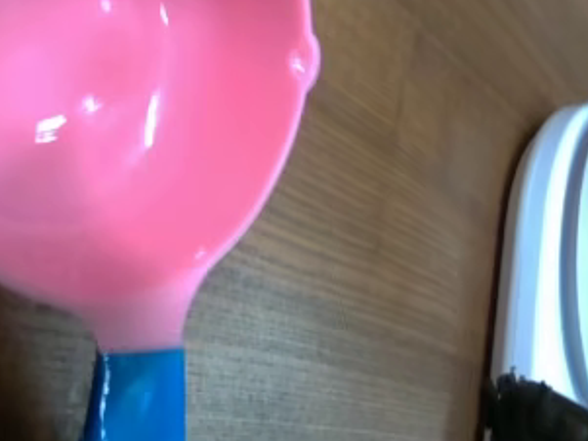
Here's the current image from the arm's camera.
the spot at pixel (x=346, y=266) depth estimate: 7.5 inches.
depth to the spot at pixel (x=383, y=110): 8.2 inches.
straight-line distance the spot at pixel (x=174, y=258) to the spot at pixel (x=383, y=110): 4.8 inches.
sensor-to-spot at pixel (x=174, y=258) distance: 4.1 inches.
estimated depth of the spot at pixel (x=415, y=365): 8.7 inches.
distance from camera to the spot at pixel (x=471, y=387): 10.0 inches.
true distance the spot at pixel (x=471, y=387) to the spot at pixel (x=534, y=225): 2.6 inches.
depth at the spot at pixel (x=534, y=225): 10.2 inches.
